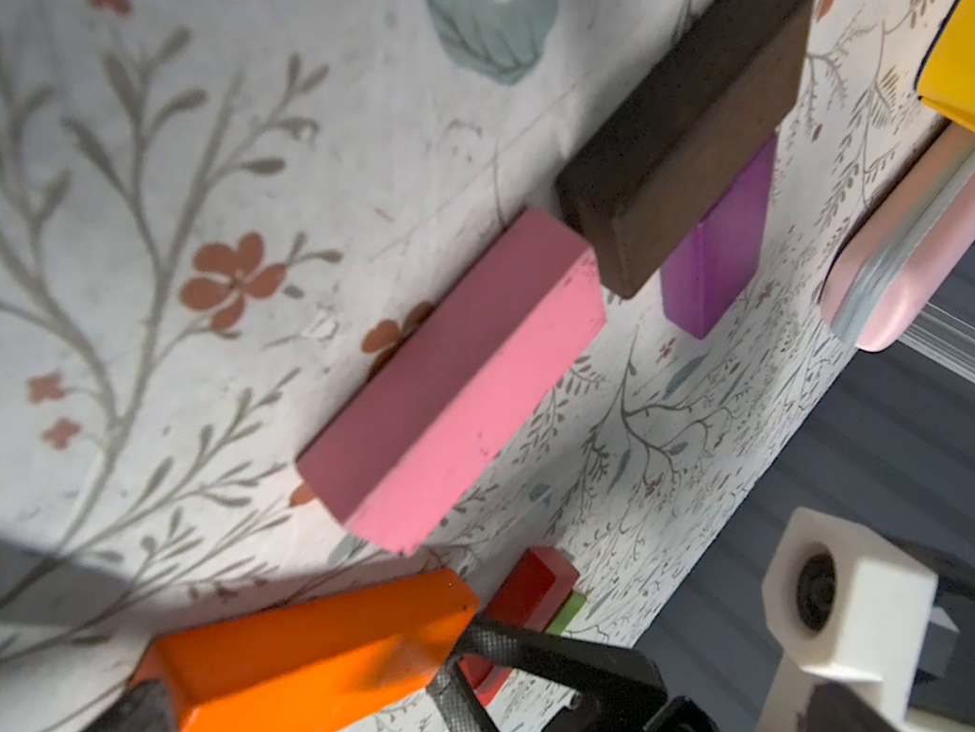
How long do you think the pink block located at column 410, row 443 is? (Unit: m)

About 0.059 m.

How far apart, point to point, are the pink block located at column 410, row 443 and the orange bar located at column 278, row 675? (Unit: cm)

About 5.0 cm apart.

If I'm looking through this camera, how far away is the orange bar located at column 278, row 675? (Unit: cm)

Roughly 11.5 cm.

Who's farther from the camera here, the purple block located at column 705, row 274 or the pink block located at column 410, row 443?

I'd go with the purple block.

